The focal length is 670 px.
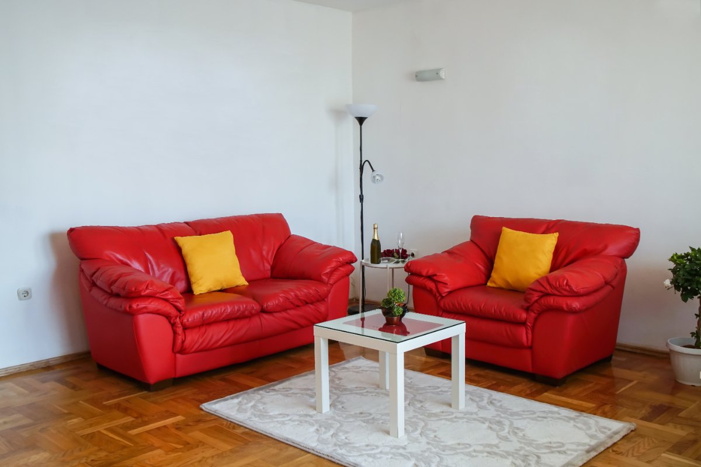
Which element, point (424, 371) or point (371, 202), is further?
point (371, 202)

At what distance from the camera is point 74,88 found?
15.1ft

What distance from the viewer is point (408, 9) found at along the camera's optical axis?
589 cm

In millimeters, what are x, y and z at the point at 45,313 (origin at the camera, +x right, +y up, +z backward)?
(-2084, -549, -4562)

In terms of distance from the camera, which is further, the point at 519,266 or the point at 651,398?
the point at 519,266

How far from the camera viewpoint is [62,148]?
4.56m

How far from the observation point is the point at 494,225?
489 centimetres

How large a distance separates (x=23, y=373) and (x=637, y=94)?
454cm

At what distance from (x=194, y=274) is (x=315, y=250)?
0.96 meters

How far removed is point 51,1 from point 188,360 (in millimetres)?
2561

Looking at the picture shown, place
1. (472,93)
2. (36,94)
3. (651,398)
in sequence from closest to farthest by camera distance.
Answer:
(651,398) < (36,94) < (472,93)

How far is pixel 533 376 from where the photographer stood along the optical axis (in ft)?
13.4

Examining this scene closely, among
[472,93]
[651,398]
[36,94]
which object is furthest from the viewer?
[472,93]

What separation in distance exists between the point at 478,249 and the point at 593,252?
2.80ft

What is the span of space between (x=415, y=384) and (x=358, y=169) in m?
2.87

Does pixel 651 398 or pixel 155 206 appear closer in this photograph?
pixel 651 398

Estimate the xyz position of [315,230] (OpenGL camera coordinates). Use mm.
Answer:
(-328, 30, -6199)

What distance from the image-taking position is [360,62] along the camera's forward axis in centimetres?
634

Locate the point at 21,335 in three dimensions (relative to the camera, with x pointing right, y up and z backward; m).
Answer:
(-2.20, -0.68, -4.46)

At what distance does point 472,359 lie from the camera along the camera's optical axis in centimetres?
439

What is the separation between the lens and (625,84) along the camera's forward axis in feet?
15.2

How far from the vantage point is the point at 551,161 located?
5.04m

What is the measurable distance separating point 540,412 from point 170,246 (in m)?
2.71
